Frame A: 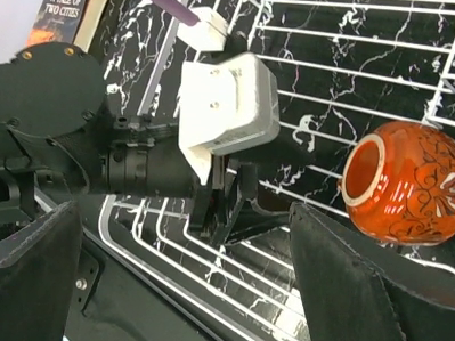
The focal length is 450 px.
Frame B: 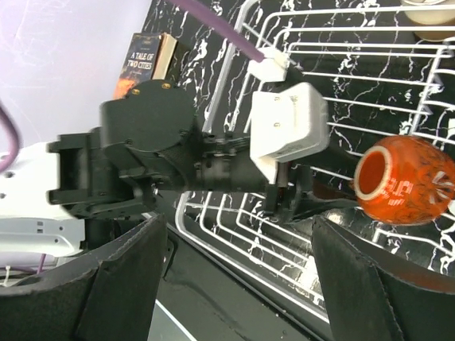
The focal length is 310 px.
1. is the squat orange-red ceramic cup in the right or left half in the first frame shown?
Right.
